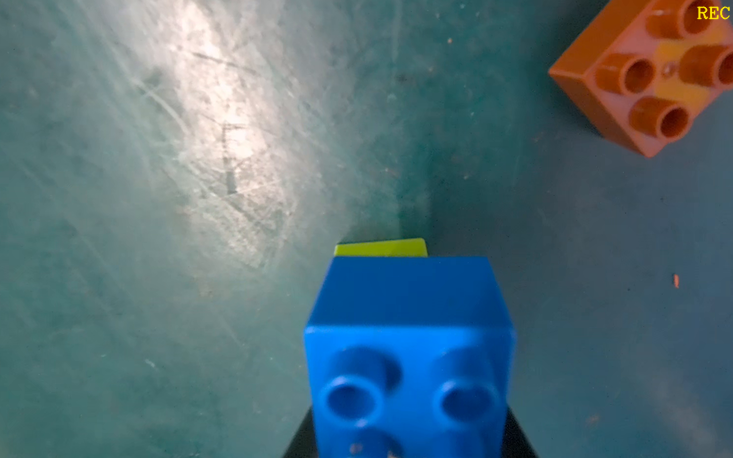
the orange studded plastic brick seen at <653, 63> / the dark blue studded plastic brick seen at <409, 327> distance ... 0.08 m
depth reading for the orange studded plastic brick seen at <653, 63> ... 0.07 m
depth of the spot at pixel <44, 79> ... 0.10 m
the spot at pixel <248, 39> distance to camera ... 0.09 m
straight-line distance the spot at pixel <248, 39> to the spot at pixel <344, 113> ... 0.03 m
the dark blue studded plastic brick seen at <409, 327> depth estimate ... 0.06 m
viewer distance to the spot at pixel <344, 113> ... 0.10 m
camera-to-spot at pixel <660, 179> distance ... 0.10 m
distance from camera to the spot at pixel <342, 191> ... 0.11 m
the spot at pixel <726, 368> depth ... 0.14 m
